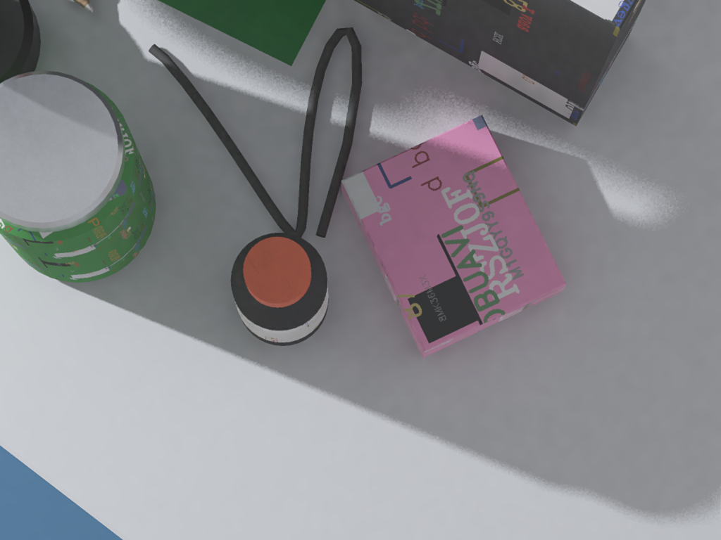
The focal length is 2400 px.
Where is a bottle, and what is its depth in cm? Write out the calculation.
Position in the image: (280, 288)
Endpoints: (232, 289), (327, 289)
Apparent span = 327 - 232 = 95 px
Physical span ~ 4.3 cm
Depth = focal length * physical span / apparent span = 2400 * 4.3 / 95 = 108.6 cm
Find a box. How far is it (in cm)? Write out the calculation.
Position in the image: (453, 235)
Endpoints: (410, 148), (495, 323)
Apparent span = sqrt((495 - 410)**2 + (323 - 148)**2) = 195 px
Physical span ~ 9.3 cm
Depth = focal length * physical span / apparent span = 2400 * 9.3 / 195 = 114.5 cm
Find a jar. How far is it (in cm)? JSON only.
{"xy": [70, 178], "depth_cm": 101.8}
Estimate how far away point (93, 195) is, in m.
1.017
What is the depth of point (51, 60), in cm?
117.8
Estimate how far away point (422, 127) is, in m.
1.174
